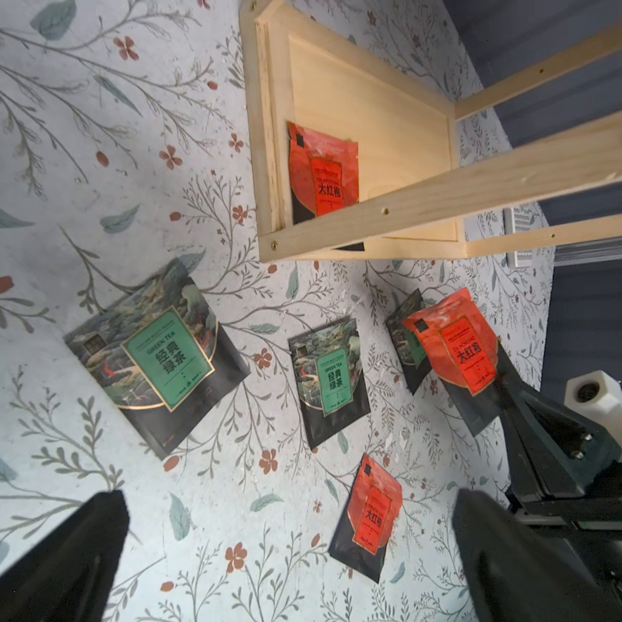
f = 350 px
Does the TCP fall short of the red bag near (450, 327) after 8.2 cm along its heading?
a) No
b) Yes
b
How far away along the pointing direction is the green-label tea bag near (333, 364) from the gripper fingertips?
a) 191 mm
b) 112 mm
a
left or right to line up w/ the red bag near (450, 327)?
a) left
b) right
b
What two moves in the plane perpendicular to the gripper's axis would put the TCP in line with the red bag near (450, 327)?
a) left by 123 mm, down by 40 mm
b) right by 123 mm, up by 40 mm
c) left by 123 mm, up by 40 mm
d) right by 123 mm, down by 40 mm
d
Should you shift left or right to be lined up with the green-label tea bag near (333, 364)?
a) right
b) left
a
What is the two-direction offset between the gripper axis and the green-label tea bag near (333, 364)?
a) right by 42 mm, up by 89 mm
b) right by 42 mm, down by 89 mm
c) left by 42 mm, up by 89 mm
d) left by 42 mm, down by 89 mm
b
